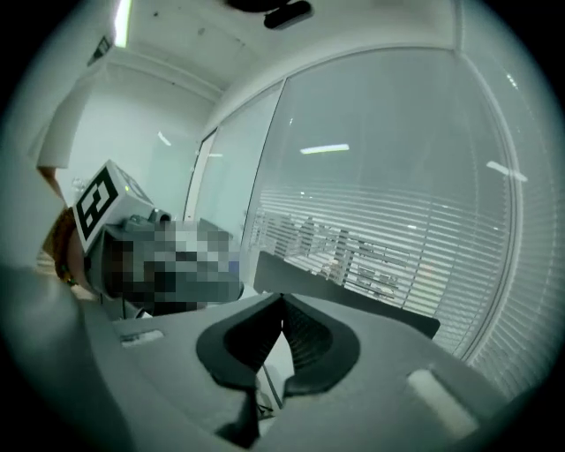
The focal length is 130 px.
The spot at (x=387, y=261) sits 13.8 in from the camera.
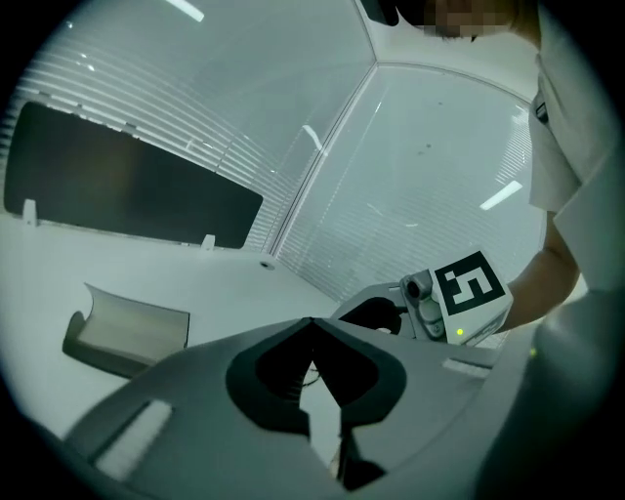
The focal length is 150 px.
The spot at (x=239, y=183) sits 18.2 in from the camera.
